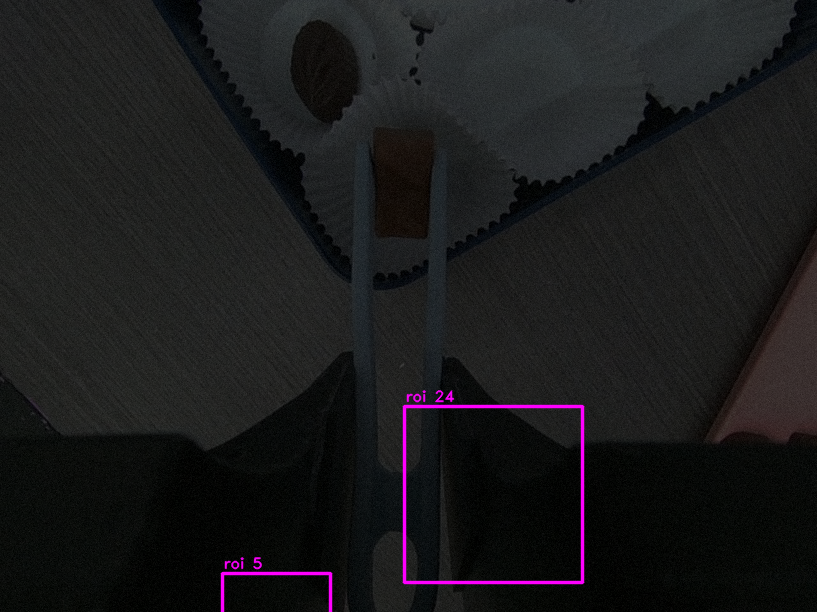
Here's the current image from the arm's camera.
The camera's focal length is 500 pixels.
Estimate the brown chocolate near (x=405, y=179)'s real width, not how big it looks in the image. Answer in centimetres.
Approximately 1.6 centimeters.
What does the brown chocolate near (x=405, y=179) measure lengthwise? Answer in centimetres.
About 3.1 centimeters, I think.
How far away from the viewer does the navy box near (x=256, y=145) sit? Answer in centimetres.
Its depth is about 16.5 centimeters.
